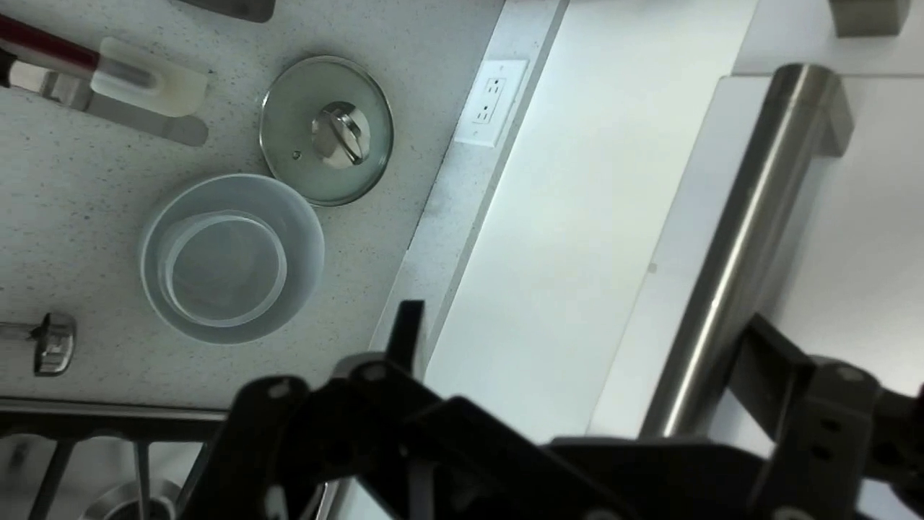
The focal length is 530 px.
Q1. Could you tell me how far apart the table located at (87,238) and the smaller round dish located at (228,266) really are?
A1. 0.12 meters.

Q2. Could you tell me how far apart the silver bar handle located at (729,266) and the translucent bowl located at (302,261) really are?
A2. 0.52 meters.

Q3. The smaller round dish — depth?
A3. 0.55 meters.

